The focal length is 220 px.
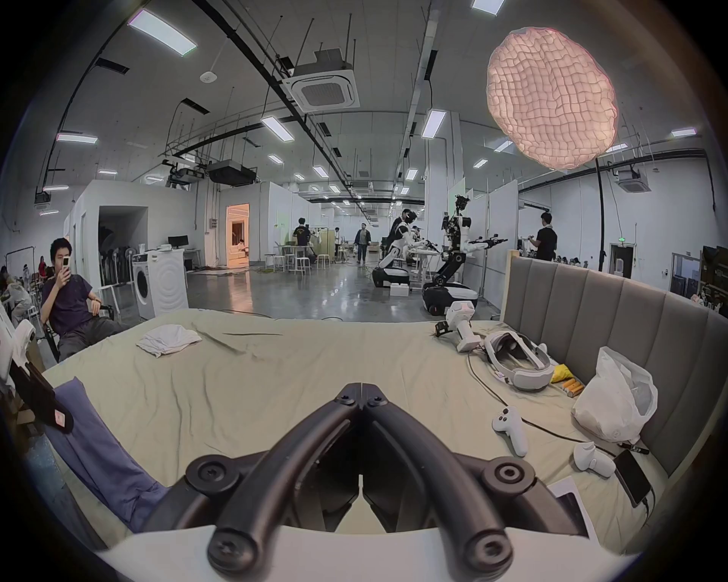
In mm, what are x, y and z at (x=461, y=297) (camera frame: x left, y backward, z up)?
(-1176, -2435, -71)

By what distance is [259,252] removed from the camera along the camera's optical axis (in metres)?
6.523

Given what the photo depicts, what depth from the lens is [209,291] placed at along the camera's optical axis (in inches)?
137.46

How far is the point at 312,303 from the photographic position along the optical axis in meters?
3.014

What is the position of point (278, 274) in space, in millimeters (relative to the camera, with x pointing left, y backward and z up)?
(2167, -5185, 420)

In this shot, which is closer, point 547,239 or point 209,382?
point 209,382

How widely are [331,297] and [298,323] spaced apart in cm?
238.4

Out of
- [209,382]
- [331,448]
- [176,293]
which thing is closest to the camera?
[331,448]

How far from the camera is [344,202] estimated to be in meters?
6.717

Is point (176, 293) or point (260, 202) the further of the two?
point (260, 202)

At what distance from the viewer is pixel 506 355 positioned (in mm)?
645

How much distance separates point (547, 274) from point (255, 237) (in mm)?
7441

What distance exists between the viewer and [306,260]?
20.026 feet

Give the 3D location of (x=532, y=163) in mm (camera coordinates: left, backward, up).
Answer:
(-5760, -4974, 4385)

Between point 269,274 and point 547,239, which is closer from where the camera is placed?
point 547,239

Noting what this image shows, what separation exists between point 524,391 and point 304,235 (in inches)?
256.80

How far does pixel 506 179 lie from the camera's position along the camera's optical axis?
5.623 metres

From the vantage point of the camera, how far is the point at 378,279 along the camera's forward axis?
13.271ft

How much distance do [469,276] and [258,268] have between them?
571.9 cm

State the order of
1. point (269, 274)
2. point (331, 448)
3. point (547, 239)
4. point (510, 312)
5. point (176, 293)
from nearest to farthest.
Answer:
point (331, 448) → point (510, 312) → point (176, 293) → point (547, 239) → point (269, 274)

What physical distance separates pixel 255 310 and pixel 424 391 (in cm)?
263.6

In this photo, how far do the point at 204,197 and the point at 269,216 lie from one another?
251.7cm

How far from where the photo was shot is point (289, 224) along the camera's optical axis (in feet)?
22.556
